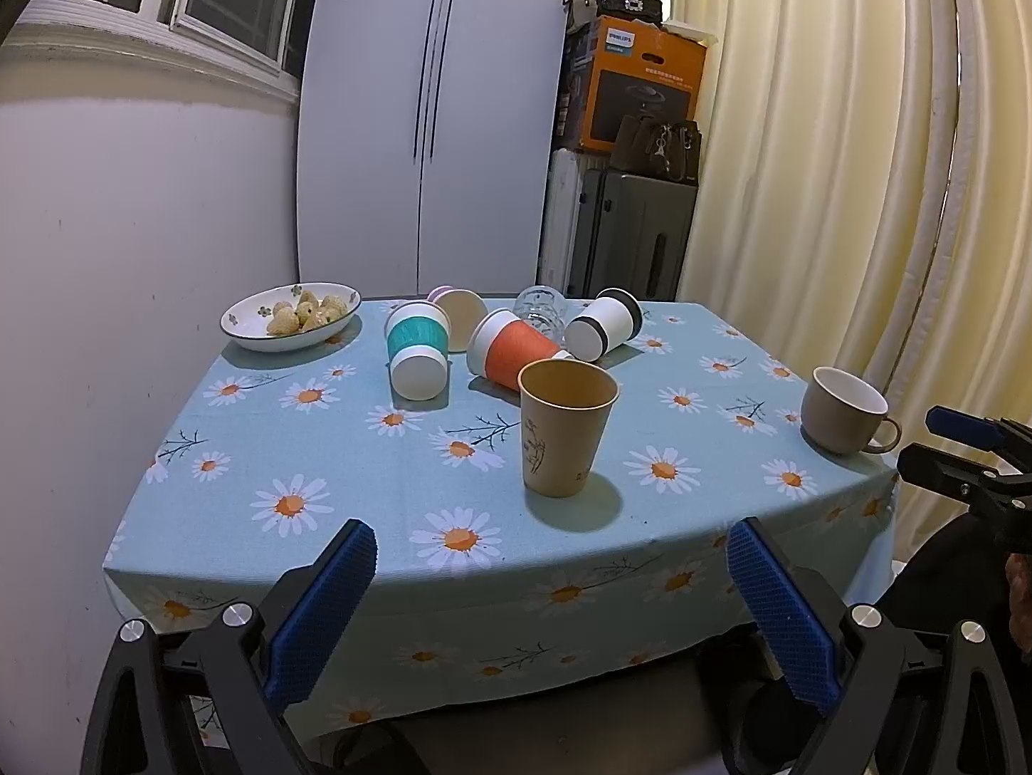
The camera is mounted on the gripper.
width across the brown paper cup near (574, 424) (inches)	2.2
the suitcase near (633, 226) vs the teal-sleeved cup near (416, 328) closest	teal-sleeved cup
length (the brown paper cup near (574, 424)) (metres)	0.102
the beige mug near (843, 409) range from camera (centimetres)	38.4
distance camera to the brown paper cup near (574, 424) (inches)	11.3
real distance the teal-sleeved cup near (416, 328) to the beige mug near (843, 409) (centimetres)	44.1
